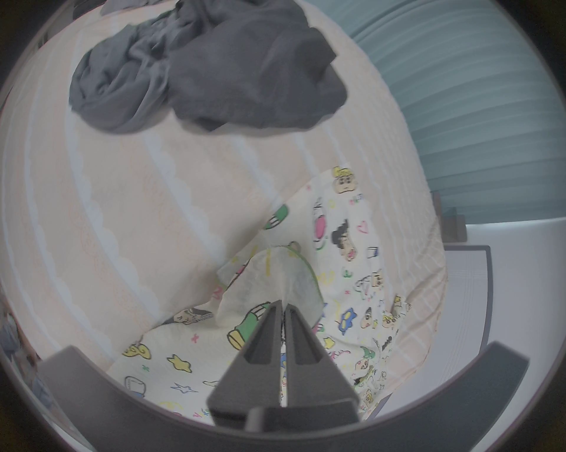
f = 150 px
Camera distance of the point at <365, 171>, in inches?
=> I'd say 10.6 in.
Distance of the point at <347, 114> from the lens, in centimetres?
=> That's 26.1 cm.
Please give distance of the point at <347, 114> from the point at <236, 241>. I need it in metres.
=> Somewhere around 0.331 m.
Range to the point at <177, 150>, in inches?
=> The camera is 4.6 in from the point at <177, 150>.
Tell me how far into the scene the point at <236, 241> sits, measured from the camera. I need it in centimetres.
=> Approximately 14.1 cm.
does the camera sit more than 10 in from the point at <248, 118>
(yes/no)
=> no
